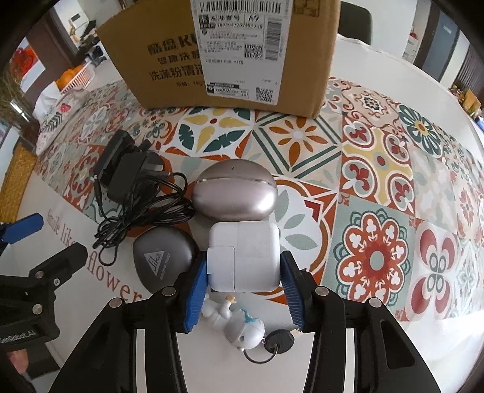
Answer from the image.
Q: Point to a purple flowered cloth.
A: I can't find the purple flowered cloth in this picture.
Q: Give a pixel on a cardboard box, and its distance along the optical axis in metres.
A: column 224, row 51, 0.11 m
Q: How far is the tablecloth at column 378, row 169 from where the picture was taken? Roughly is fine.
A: The camera is 0.15 m from the tablecloth at column 378, row 169.
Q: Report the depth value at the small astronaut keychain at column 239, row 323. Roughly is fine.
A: Approximately 0.10 m.
